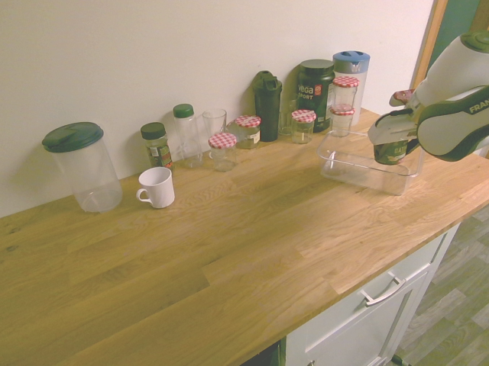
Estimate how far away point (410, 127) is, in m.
0.637
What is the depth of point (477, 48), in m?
0.455
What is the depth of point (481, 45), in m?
0.455
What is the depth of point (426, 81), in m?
0.552
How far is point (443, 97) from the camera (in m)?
0.532
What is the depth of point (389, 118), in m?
0.613
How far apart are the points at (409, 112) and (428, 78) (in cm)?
7.7
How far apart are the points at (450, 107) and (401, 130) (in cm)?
20.1
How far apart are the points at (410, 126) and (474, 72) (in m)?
0.170
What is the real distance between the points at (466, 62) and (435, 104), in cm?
8.3
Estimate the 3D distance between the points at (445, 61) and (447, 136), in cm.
14.4
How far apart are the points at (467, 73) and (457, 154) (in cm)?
13.7
